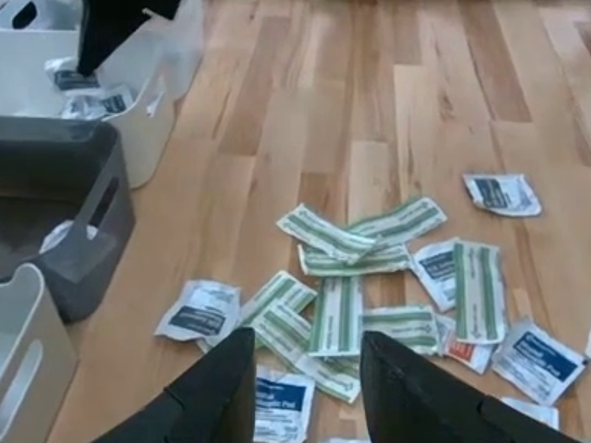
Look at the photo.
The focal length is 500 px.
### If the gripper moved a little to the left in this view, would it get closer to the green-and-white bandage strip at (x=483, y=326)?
no

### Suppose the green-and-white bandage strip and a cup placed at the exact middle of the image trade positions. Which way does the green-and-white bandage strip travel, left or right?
left

